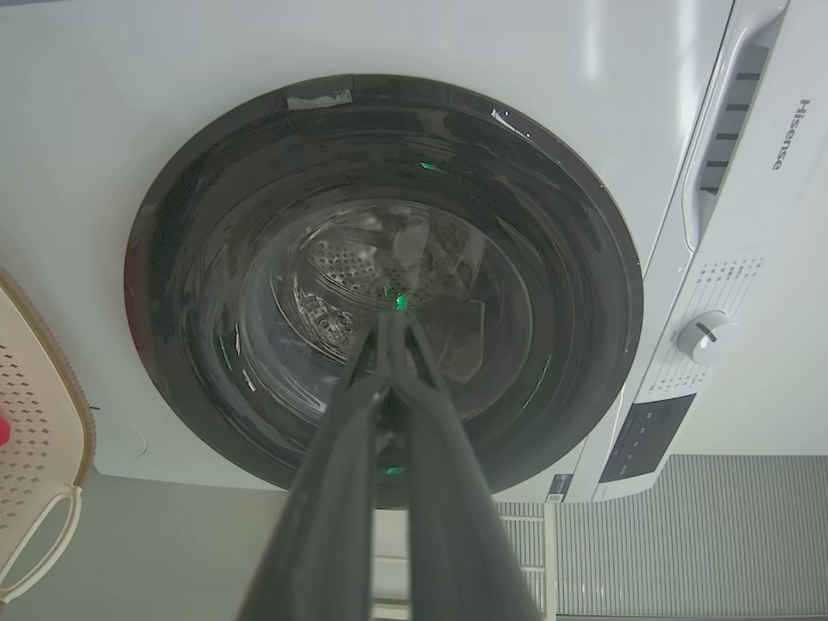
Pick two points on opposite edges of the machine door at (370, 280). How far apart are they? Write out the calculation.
Actual span ≈ 47.9 cm
Edges: (125, 279), (641, 283)
Apparent span = √((641 − 125)² + (283 − 279)²) = 516 px
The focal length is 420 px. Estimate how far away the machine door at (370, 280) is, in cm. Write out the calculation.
Depth = focal length × actual span / apparent span = 420 × 47.9 / 516 = 39.0 cm
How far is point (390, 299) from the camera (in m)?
0.474
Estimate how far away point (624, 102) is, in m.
0.327
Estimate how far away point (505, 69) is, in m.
0.314
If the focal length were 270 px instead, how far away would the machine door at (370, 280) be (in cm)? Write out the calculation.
Depth = focal length × actual span / apparent span = 270 × 47.9 / 516 = 25.1 cm
